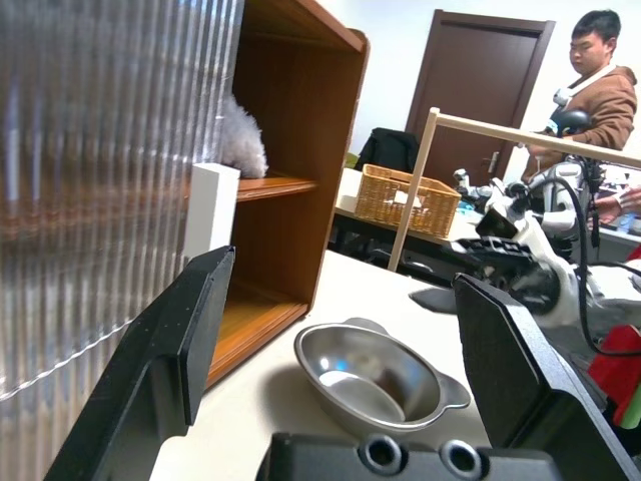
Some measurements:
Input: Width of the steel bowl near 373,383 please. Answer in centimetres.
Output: I'd say 13.9 cm.
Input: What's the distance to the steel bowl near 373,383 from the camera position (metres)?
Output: Somewhere near 0.396 m.
